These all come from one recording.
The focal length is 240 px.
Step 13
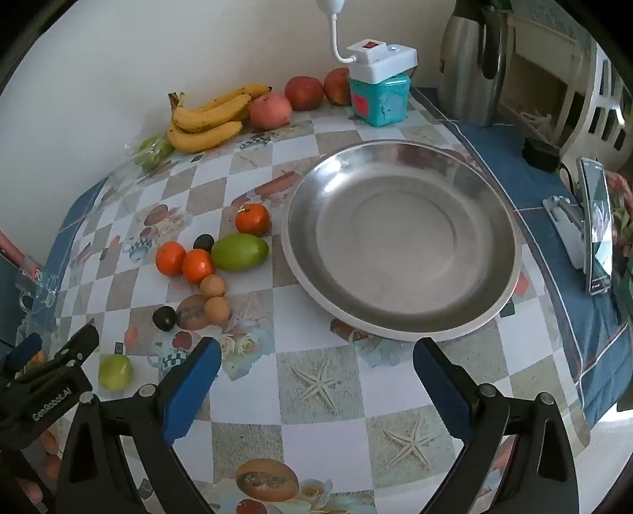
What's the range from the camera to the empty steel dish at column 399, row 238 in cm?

23.3 cm

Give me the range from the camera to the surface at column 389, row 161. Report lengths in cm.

26.9 cm

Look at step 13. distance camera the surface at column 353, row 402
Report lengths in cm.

17.0 cm

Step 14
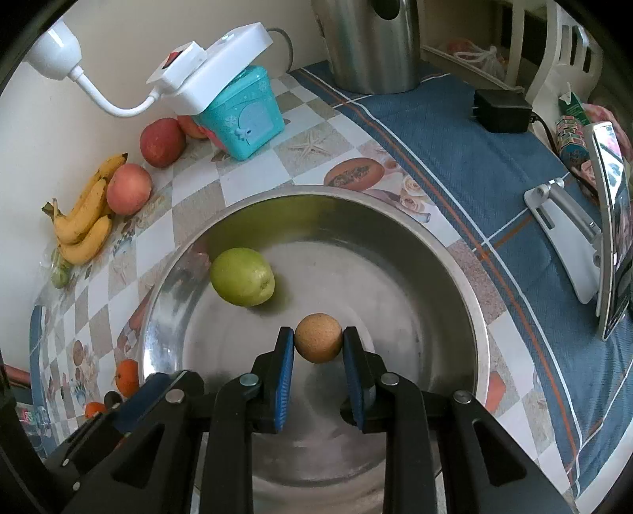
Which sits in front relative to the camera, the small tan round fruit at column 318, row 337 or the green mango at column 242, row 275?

The small tan round fruit

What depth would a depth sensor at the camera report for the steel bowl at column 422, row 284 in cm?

13.7 cm

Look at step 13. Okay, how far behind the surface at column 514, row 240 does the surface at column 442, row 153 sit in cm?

6.7 cm

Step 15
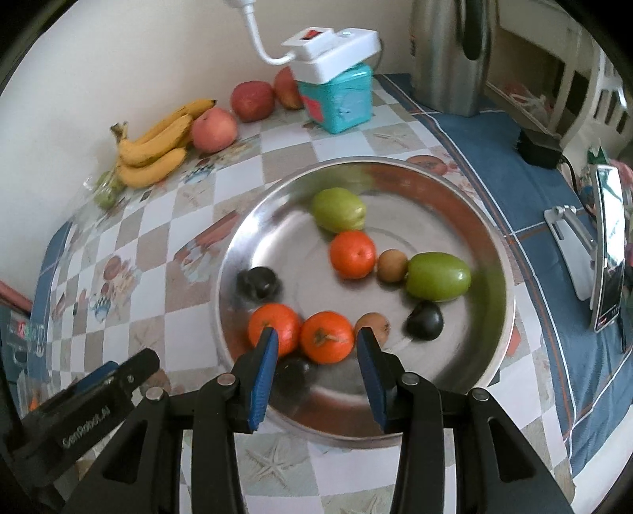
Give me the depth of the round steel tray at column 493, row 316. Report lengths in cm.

13.8 cm

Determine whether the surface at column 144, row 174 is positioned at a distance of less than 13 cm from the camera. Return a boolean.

False

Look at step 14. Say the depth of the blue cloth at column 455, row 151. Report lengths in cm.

18.3 cm

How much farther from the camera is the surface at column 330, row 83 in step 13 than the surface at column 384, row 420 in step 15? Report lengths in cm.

29.1 cm

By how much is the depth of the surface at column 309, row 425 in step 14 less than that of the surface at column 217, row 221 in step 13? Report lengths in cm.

14.6 cm

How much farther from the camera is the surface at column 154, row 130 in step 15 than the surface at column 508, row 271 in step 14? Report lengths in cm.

15.6 cm

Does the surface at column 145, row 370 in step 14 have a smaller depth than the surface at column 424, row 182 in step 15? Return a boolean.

True

